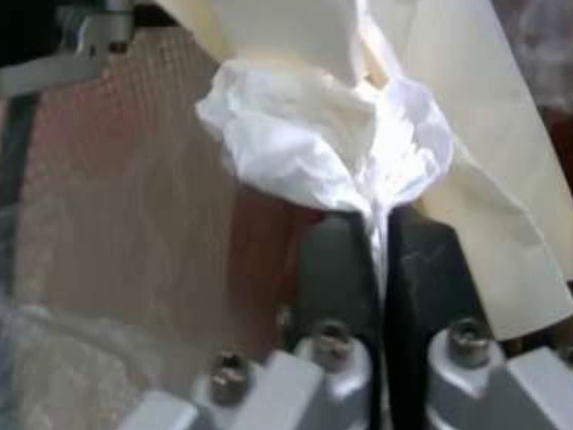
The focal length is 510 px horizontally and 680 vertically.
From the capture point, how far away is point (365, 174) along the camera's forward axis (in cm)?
12.8

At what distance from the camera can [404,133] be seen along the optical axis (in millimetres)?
130

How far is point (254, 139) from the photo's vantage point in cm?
13.2

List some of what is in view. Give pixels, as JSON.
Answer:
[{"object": "crumpled white tissue", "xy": [321, 133]}]

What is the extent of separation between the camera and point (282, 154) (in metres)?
0.130

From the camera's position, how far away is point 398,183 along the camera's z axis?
127 millimetres

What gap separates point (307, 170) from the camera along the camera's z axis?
129 millimetres
